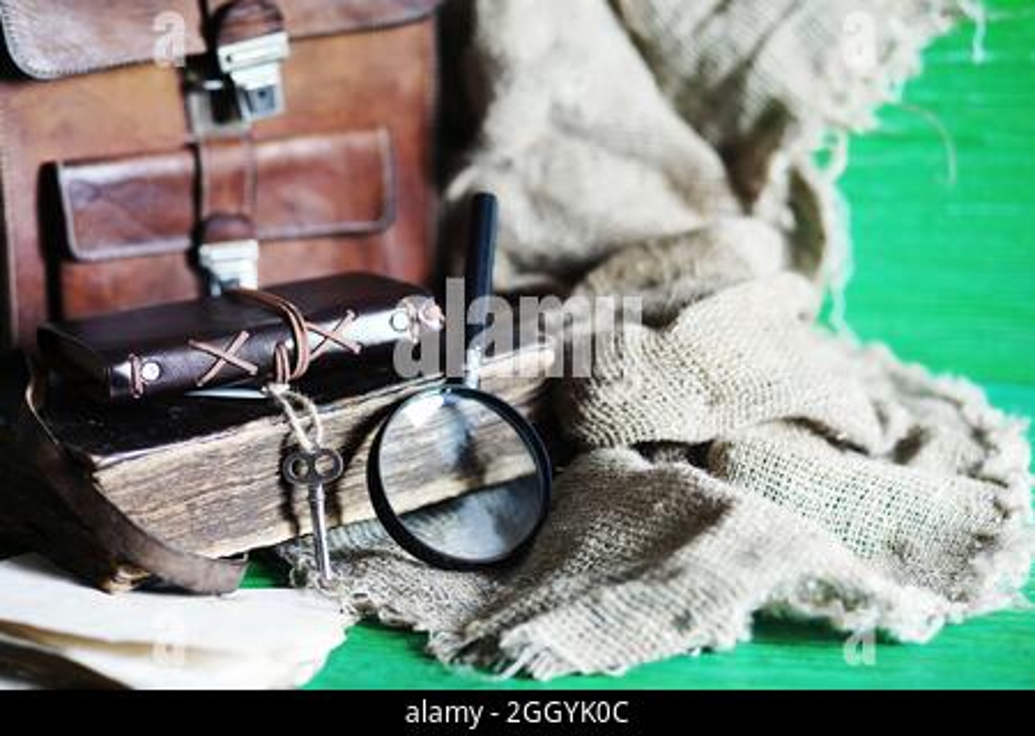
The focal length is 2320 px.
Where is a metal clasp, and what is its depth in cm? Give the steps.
Pixel: (256, 74)
Endpoints: (254, 37), (258, 118)
Span in pixels = sqrt((258 - 254)**2 + (118 - 37)**2) = 81 px
Real span ~ 4.0 cm
Distance = focal length * real span / span in pixels = 2320 * 4.0 / 81 = 114.6 cm
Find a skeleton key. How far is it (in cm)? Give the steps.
Pixel: (316, 484)
Endpoints: (311, 451), (325, 583)
Span in pixels = sqrt((325 - 311)**2 + (583 - 451)**2) = 133 px
Real span ~ 5.8 cm
Distance = focal length * real span / span in pixels = 2320 * 5.8 / 133 = 101.2 cm
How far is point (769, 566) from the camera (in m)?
0.945
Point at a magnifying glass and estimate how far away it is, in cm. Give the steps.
Pixel: (463, 451)
Endpoints: (454, 566), (481, 194)
Span in pixels = sqrt((481 - 454)**2 + (566 - 194)**2) = 373 px
Real span ~ 17.0 cm
Distance = focal length * real span / span in pixels = 2320 * 17.0 / 373 = 105.7 cm
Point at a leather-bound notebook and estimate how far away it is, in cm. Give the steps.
Pixel: (238, 339)
Endpoints: (49, 366), (440, 311)
Span in pixels = sqrt((440 - 49)**2 + (366 - 311)**2) = 395 px
Real span ~ 17.7 cm
Distance = focal length * real span / span in pixels = 2320 * 17.7 / 395 = 104.0 cm
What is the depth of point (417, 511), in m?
1.070
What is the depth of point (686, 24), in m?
1.219
